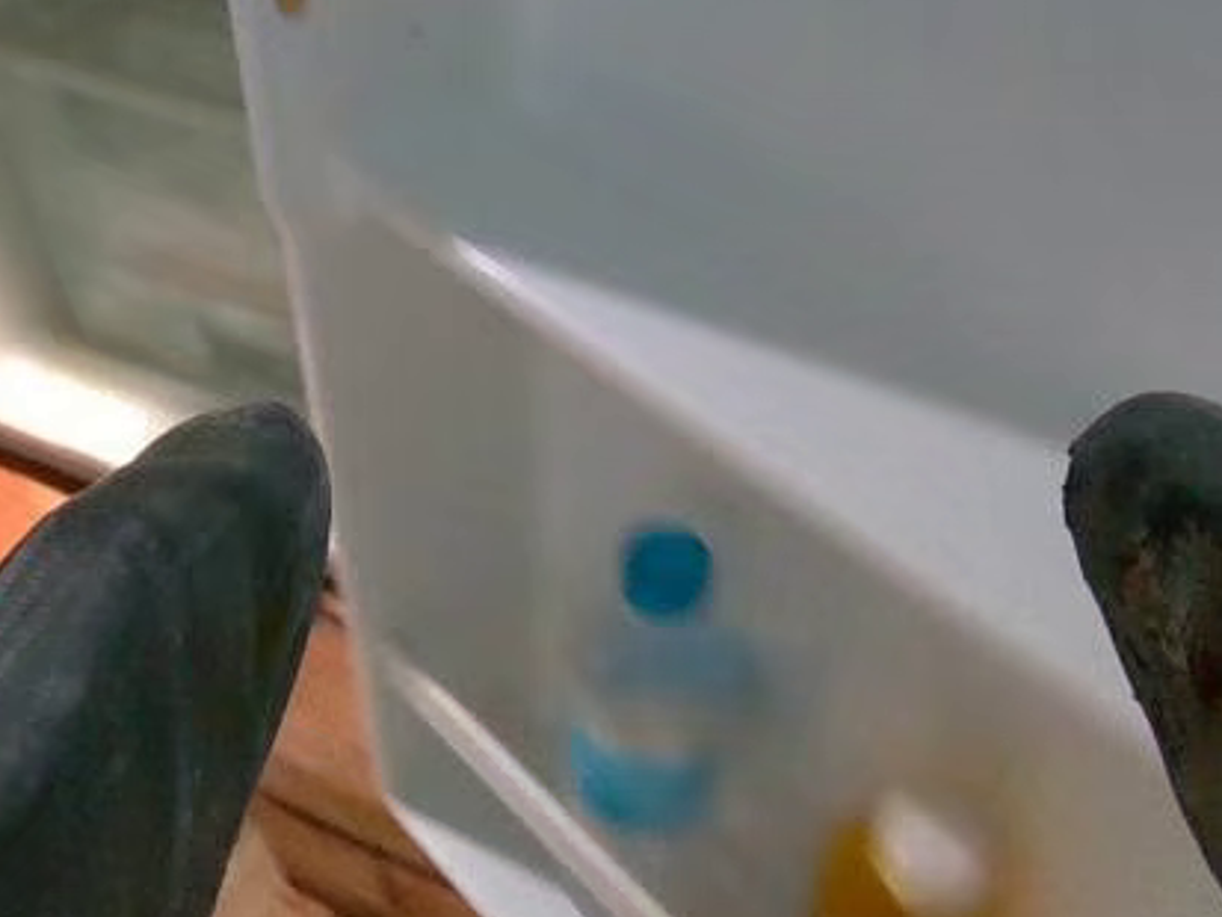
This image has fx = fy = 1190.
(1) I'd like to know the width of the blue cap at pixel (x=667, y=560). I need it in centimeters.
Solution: About 2.6 cm
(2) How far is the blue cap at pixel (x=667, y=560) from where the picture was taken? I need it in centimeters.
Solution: About 35.9 cm
